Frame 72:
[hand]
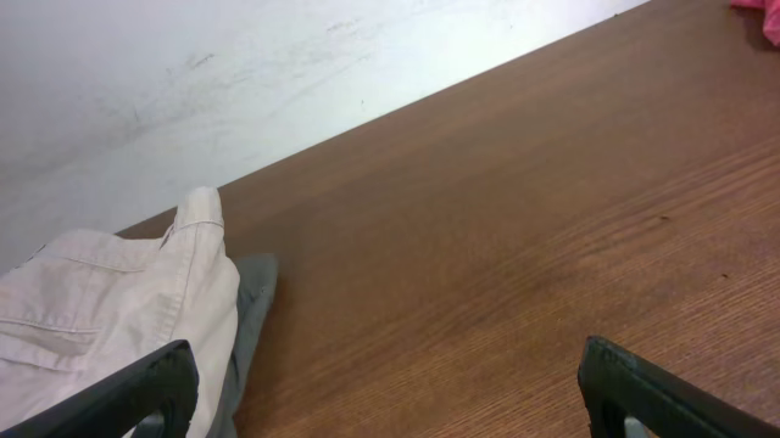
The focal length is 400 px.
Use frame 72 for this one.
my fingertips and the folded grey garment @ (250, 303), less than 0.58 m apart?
Yes.

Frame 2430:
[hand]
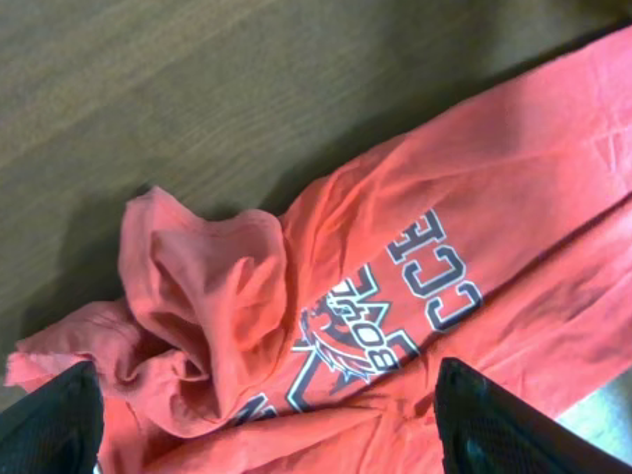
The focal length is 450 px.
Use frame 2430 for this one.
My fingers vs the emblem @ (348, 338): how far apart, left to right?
It comes to 0.059 m right.

